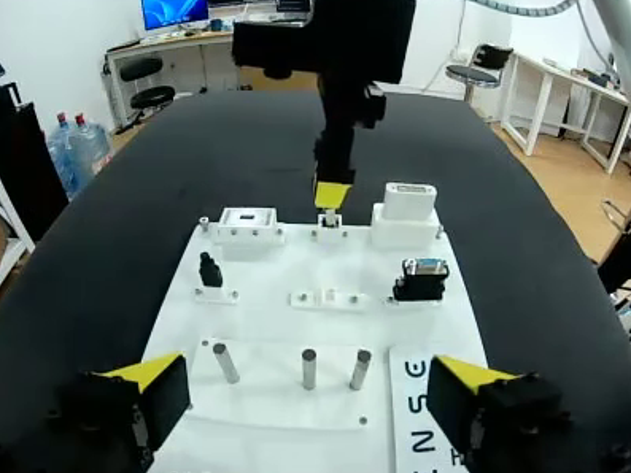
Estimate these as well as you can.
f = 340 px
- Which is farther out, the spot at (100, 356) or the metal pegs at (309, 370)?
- The spot at (100, 356).
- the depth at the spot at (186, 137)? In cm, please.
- ~52.3 centimetres.
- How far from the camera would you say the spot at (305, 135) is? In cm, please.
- ~51.4 centimetres.
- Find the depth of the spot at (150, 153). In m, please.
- ~0.485 metres.
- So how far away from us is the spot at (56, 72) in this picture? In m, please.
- ~1.551 metres.
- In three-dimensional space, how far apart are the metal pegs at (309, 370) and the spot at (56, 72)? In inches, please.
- ~99.0 inches.
